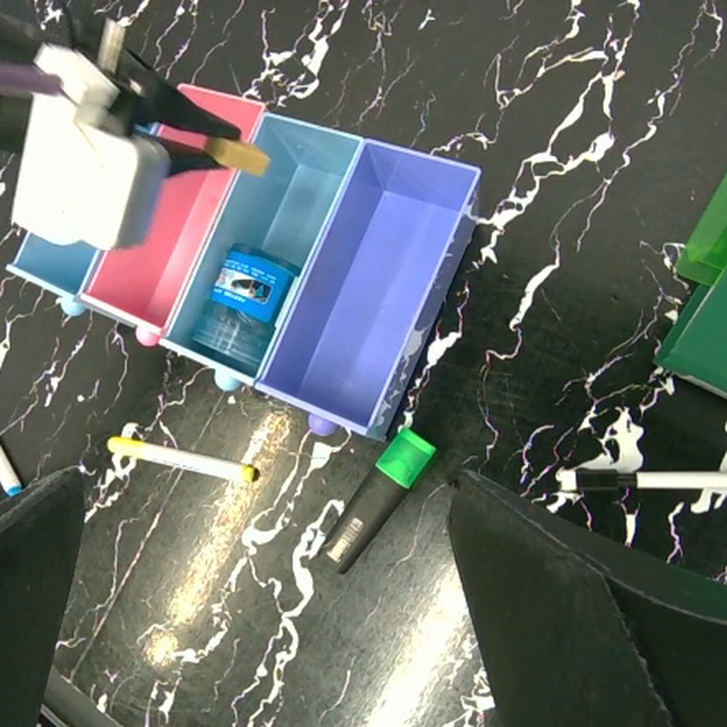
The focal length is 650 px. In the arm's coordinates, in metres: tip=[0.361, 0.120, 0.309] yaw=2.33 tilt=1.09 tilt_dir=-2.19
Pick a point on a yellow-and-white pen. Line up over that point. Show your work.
Yellow-and-white pen: pixel (183, 458)
Where the gripper would land: (420, 508)
Offset right in the image ≈ -0.172 m
Offset up in the image ≈ 0.041 m
Image right, in the arm's axes = (cos(yaw), sin(yaw)) = (cos(2.33), sin(2.33)) = (-0.688, 0.725)
Image up, in the arm's axes = (-sin(yaw), cos(yaw)) = (-0.725, -0.688)
Move = offset right × image right + offset up × image up = -0.172 × (-0.688, 0.725) + 0.041 × (-0.725, -0.688) = (0.089, -0.153) m
Goal = tip + move = (0.361, 0.120) + (0.089, -0.153) = (0.450, -0.033) m
Distance to move = √(0.089² + (-0.153)²) = 0.177 m
Lined up before moving (within 0.02 m)? 0.177 ≥ 0.02, so no
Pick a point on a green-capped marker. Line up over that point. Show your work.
Green-capped marker: pixel (382, 494)
Where the gripper would land: (420, 508)
Offset right in the image ≈ -0.022 m
Offset up in the image ≈ 0.010 m
Image right, in the arm's axes = (cos(yaw), sin(yaw)) = (cos(2.33), sin(2.33)) = (-0.688, 0.725)
Image up, in the arm's axes = (-sin(yaw), cos(yaw)) = (-0.725, -0.688)
Move = offset right × image right + offset up × image up = -0.022 × (-0.688, 0.725) + 0.010 × (-0.725, -0.688) = (0.008, -0.023) m
Goal = tip + move = (0.361, 0.120) + (0.008, -0.023) = (0.369, 0.097) m
Distance to move = √(0.008² + (-0.023)²) = 0.024 m
Lined up before moving (within 0.02 m)? 0.024 ≥ 0.02, so no
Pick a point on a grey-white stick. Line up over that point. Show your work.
Grey-white stick: pixel (665, 481)
Where the gripper would land: (420, 508)
Offset right in the image ≈ 0.142 m
Offset up in the image ≈ 0.013 m
Image right, in the arm's axes = (cos(yaw), sin(yaw)) = (cos(2.33), sin(2.33)) = (-0.688, 0.725)
Image up, in the arm's axes = (-sin(yaw), cos(yaw)) = (-0.725, -0.688)
Move = offset right × image right + offset up × image up = 0.142 × (-0.688, 0.725) + 0.013 × (-0.725, -0.688) = (-0.107, 0.094) m
Goal = tip + move = (0.361, 0.120) + (-0.107, 0.094) = (0.254, 0.214) m
Distance to move = √((-0.107)² + 0.094²) = 0.142 m
Lined up before moving (within 0.02 m)? 0.142 ≥ 0.02, so no
